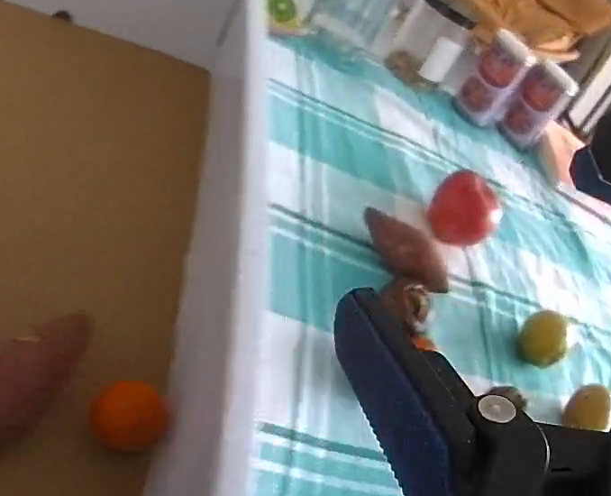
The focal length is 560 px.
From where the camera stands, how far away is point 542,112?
70.0 cm

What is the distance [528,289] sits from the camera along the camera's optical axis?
53.2cm

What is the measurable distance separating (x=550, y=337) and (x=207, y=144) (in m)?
0.33

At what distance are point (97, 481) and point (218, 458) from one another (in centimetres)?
9.6

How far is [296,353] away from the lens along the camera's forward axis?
0.35 m

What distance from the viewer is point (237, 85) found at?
0.34m

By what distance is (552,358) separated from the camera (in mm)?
444

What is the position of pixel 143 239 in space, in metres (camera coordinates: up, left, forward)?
(0.005, 0.099, 0.333)

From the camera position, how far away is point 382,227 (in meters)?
0.43

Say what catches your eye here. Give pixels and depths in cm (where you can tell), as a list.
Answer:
- white box (225, 230)
- sweet potato (13, 378): 22.0 cm
- orange (128, 413): 24.3 cm
- red apple (464, 207): 47.7 cm

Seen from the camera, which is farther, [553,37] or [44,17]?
[553,37]

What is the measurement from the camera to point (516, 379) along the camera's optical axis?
0.44m

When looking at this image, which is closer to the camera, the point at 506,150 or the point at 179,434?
the point at 179,434

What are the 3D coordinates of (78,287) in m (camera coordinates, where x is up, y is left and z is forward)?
(-0.024, 0.123, 0.289)

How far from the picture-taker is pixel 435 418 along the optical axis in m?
0.08

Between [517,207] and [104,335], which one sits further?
[517,207]

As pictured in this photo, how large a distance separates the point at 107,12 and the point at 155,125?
0.408 feet

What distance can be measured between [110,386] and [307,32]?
50.0cm
